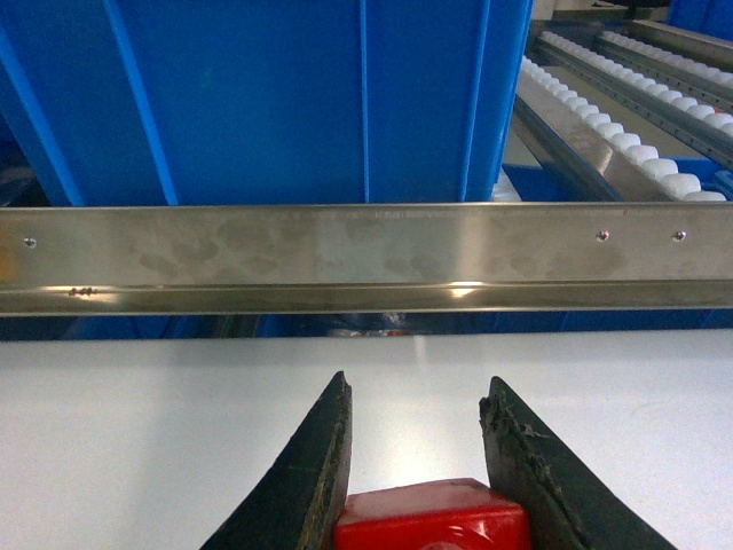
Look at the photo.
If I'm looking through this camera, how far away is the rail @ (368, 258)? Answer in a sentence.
The rail @ (368, 258) sits 0.33 m from the camera.
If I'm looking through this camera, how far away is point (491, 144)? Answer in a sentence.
Point (491, 144) sits 0.29 m from the camera.
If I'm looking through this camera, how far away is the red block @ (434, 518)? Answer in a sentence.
The red block @ (434, 518) sits 0.07 m from the camera.
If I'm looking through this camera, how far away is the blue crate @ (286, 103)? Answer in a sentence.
The blue crate @ (286, 103) sits 0.27 m from the camera.
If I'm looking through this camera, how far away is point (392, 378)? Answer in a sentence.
Point (392, 378) sits 0.42 m from the camera.
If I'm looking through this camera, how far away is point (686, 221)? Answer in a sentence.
Point (686, 221) sits 0.32 m from the camera.
